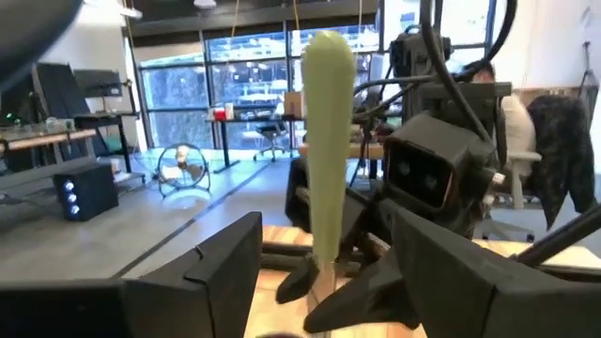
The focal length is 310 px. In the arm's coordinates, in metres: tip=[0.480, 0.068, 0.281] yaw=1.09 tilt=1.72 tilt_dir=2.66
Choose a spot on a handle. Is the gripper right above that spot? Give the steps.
Handle: pixel (327, 141)
Where the gripper would land: (330, 224)
Offset right in the picture ≈ -0.001 m
Offset up in the picture ≈ -0.005 m, after correcting for the viewing angle (in raw pixels, the point is above the landing spot)
Picture right, in the arm's axes = (cos(yaw), sin(yaw)) = (cos(1.09), sin(1.09)) = (0.462, 0.887)
Picture up, in the arm's axes = (-sin(yaw), cos(yaw)) = (-0.887, 0.462)
Move = offset right * picture right + offset up * picture up = -0.001 * (0.462, 0.887) + (-0.005) * (-0.887, 0.462) = (0.004, -0.003) m
Goal = tip + move = (0.480, 0.068) + (0.004, -0.003) = (0.484, 0.065) m
Distance to move = sqrt(0.004^2 + (-0.003)^2) = 0.005 m
Lined up (within 0.02 m)? 0.005 < 0.02, so yes
